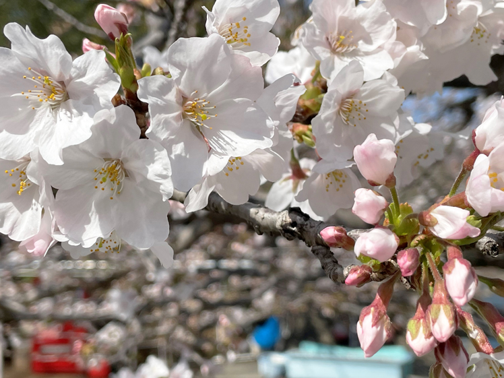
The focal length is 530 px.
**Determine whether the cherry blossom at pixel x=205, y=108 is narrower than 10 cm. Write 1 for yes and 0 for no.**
1

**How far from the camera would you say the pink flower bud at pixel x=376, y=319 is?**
14.5 cm

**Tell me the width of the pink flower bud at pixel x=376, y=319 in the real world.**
0.9 cm

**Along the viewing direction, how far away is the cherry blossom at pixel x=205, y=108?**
15.1 cm

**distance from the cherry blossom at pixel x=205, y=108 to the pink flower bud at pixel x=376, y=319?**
7.6 cm

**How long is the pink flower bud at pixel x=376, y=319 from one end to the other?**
2.5 cm

